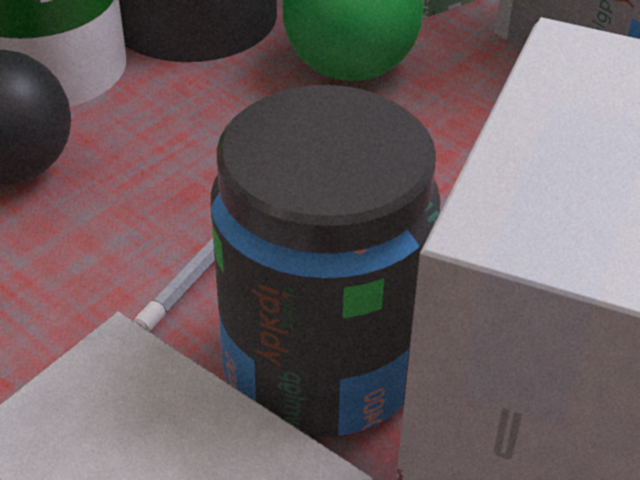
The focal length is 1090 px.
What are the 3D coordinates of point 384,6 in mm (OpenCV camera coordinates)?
(29, -104, 485)

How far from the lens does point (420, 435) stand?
26.5 cm

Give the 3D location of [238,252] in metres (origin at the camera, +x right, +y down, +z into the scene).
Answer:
(-0.024, 0.004, 0.325)

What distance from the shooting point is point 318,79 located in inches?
20.91

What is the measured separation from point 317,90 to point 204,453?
0.121m

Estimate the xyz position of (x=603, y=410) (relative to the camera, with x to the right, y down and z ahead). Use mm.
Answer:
(61, 37, 234)

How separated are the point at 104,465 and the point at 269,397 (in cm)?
5.9

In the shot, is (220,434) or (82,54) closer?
(220,434)

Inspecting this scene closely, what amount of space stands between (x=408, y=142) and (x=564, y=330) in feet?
0.395

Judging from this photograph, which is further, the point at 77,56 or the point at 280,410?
the point at 77,56

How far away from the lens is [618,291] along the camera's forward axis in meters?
0.217

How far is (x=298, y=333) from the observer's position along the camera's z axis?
33.5cm

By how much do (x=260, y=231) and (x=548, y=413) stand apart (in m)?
0.109

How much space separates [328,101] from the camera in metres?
0.346

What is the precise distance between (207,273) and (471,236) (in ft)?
0.724

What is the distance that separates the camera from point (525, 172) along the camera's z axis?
24.3 cm

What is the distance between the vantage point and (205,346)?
406 mm

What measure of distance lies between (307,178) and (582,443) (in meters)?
0.116

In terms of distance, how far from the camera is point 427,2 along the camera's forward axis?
565 millimetres

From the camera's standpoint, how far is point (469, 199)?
0.775 feet
